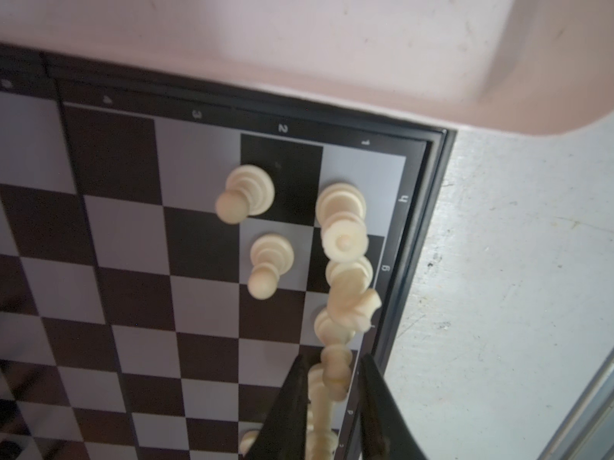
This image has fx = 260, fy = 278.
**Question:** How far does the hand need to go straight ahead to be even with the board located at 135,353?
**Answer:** 2.1 centimetres or so.

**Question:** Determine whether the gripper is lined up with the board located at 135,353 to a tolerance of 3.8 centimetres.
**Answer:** No.

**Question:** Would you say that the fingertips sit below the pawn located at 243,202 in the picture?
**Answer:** Yes.

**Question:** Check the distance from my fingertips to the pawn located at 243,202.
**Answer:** Approximately 6.6 centimetres.

